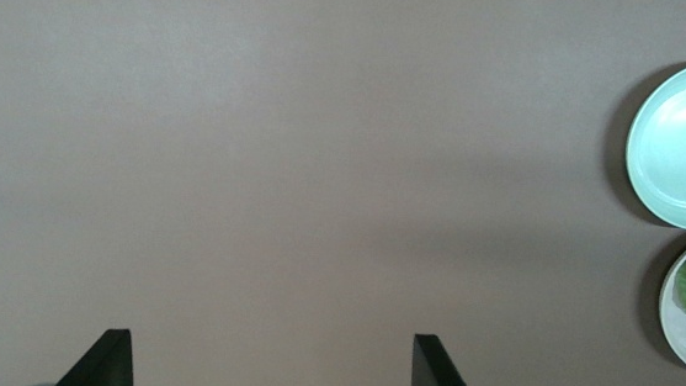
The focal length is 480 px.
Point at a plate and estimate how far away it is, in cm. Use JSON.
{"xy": [659, 153], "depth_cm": 55.7}
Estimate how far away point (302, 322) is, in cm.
62.4
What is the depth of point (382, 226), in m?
0.60
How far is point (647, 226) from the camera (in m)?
0.58
